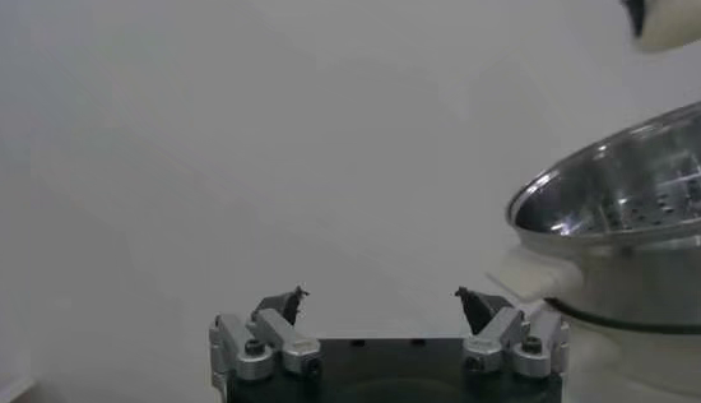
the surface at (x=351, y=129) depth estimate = 598 mm
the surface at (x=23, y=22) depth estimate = 554 mm
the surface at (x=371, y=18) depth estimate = 579 mm
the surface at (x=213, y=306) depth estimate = 623 mm
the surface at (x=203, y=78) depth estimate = 577 mm
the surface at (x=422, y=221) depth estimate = 625 mm
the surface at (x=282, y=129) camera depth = 593 mm
